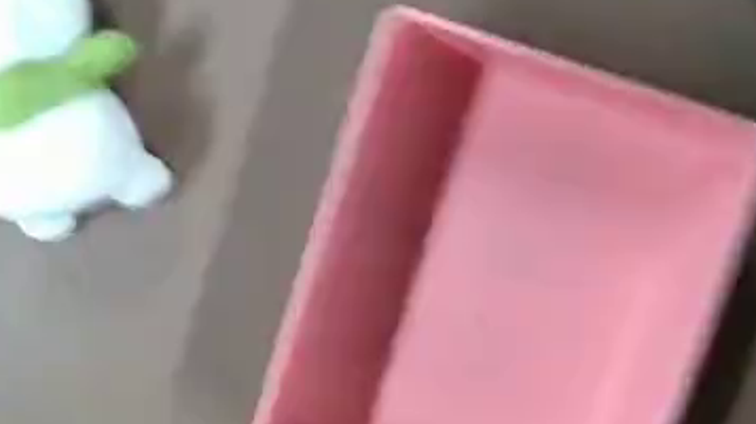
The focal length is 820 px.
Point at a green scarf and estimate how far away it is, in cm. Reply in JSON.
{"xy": [26, 90], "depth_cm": 49.1}
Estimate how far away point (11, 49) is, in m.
0.49
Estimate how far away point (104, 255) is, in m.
0.58
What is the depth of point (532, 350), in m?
0.59
